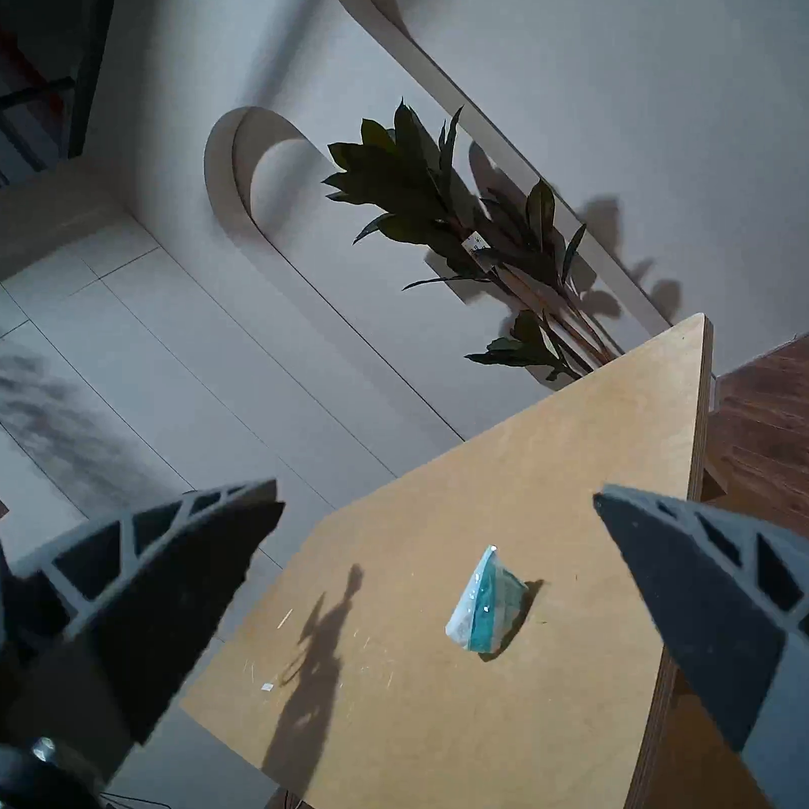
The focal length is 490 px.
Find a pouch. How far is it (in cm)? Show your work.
Location: (486, 611)
Edges: (468, 650), (510, 571)
Apparent size = √((510 − 468)² + (650 − 571)²) = 89 px
Actual size ≈ 7.4 cm
Depth = focal length × actual size ÷ apparent size = 490 × 7.4 ÷ 89 = 40.7 cm
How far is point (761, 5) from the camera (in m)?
1.01
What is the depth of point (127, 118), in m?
2.24
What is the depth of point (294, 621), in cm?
85.8
